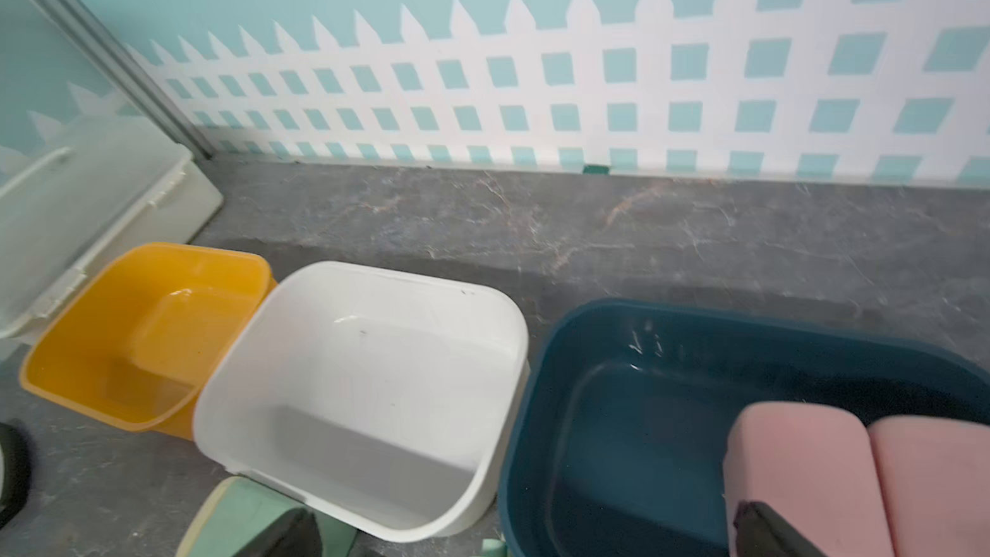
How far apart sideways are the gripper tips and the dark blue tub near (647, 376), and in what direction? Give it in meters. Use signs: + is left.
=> -0.092
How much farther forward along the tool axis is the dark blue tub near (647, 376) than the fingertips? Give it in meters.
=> 0.200
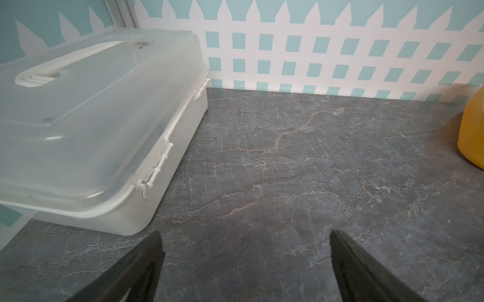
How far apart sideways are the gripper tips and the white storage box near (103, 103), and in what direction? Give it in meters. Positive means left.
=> 0.106
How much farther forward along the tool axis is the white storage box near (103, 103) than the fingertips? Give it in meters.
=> 0.065
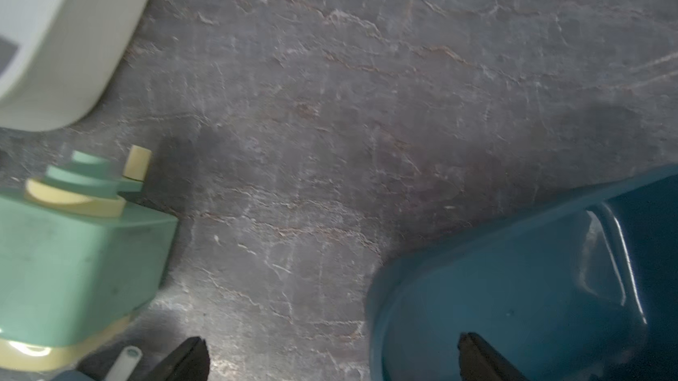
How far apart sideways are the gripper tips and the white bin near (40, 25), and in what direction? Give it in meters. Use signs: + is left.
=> 0.133
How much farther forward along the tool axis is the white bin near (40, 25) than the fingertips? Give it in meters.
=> 0.080
